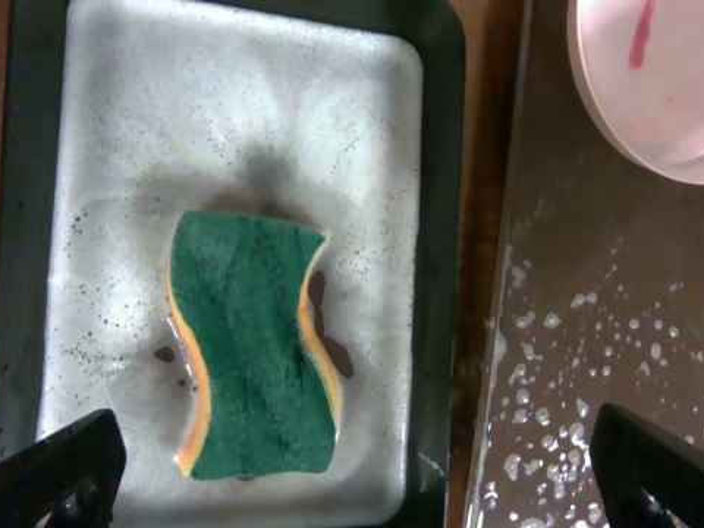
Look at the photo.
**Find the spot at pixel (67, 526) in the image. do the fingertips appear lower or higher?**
Higher.

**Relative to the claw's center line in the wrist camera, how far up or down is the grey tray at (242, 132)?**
Up 2.7 cm.

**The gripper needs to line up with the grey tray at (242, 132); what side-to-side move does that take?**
Left 5.9 cm.

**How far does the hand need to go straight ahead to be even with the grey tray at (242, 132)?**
17.1 cm.

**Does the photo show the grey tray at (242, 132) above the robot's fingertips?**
Yes.

